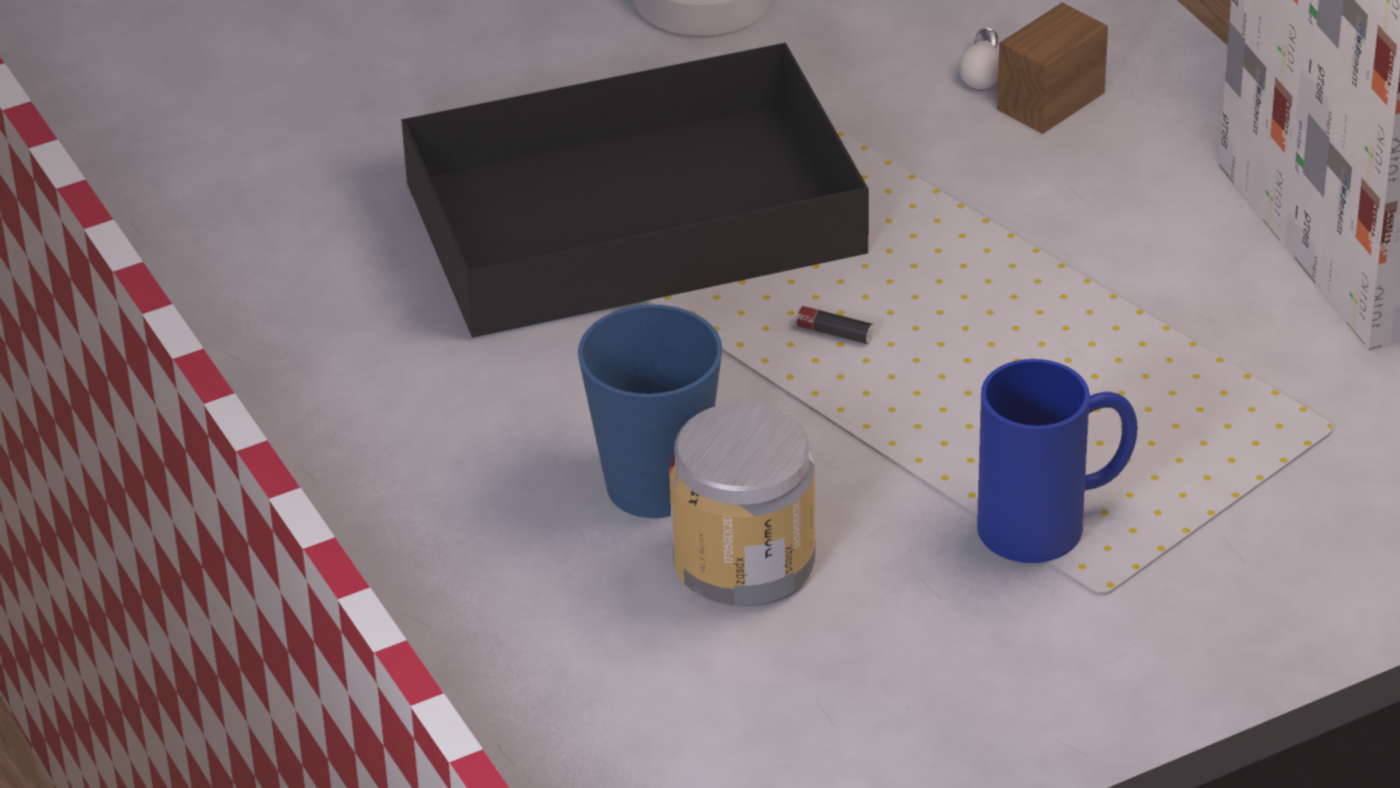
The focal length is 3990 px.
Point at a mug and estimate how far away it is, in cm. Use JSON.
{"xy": [1040, 458], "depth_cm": 240.8}
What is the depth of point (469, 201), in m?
2.752
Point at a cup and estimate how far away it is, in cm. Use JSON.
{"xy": [646, 396], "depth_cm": 242.6}
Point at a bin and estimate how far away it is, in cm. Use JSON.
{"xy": [633, 188], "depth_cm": 275.8}
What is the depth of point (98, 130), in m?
2.835
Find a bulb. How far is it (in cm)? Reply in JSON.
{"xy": [981, 60], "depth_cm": 282.5}
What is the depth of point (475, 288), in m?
2.618
